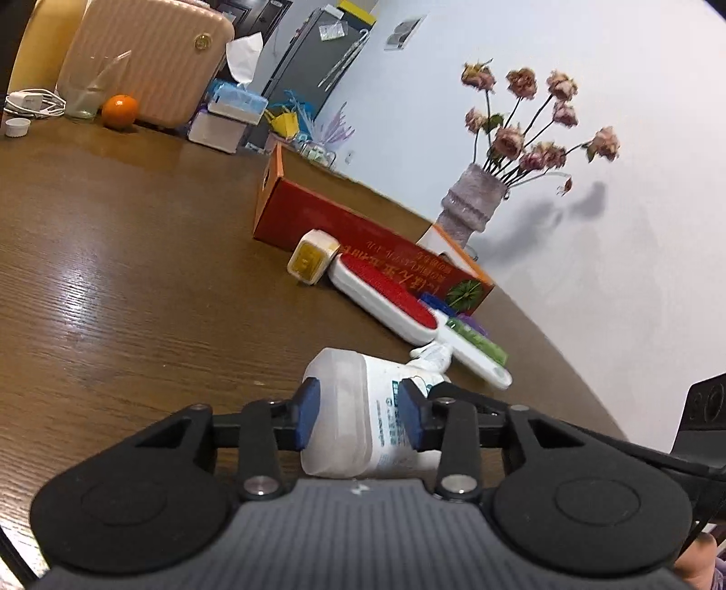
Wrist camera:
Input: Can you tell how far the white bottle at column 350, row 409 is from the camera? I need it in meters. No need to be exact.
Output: Maybe 0.14 meters.
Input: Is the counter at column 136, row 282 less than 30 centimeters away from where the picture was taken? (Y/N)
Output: Y
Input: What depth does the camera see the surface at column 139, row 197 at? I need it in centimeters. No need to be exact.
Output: The camera is 28 centimeters from the surface at column 139, row 197.
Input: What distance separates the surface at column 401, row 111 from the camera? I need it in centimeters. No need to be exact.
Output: That's 163 centimeters.
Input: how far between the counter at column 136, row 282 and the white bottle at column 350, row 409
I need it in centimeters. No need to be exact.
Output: Looks like 17 centimeters.
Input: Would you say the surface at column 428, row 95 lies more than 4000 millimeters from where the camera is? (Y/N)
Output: N
